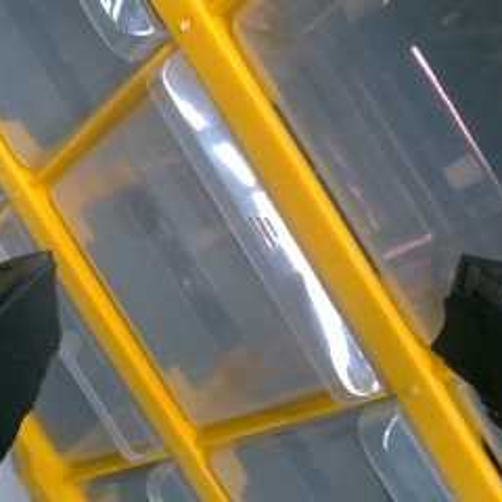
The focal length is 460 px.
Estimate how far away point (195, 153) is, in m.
0.13
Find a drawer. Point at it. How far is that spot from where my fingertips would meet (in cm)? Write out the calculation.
Where the fingertips would meet: at (239, 285), depth ≈ 11.2 cm
Drawer: at (164, 203), depth ≈ 15.6 cm
Ahead = object depth - fingertip depth = 15.6 - 11.2 = 4.4 cm
Right of the fingertips ≈ -2.2 cm
Down from the fingertips ≈ -2.5 cm
Total distance = √(ahead² + right² + down²) = √(4.4² + (-2.2)² + (-2.5)²) = 5.5 cm
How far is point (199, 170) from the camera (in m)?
0.13
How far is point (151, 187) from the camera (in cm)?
15.7
